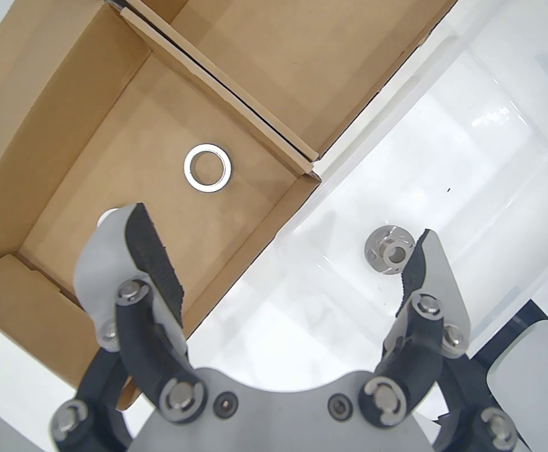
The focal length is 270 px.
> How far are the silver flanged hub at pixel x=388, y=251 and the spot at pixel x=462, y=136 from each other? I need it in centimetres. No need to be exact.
15 cm
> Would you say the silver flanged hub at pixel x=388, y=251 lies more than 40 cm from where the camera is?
no
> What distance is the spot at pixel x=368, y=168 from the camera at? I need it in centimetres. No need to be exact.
29 cm
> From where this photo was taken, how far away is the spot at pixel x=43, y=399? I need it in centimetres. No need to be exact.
35 cm
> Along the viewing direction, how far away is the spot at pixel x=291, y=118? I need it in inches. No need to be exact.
11 in
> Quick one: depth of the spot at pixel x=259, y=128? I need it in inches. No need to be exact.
9 in
